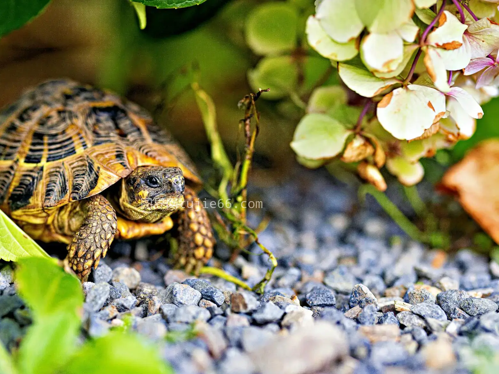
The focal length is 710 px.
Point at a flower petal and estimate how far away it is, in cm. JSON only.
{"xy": [410, 110], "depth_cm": 27.2}
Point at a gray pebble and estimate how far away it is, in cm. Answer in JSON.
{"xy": [429, 311], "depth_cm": 26.3}
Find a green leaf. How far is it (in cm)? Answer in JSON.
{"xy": [47, 287], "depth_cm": 22.3}
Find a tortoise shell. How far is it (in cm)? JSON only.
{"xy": [65, 148], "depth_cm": 31.9}
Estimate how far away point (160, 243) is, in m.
0.35
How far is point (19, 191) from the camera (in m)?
0.31
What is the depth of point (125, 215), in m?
0.32
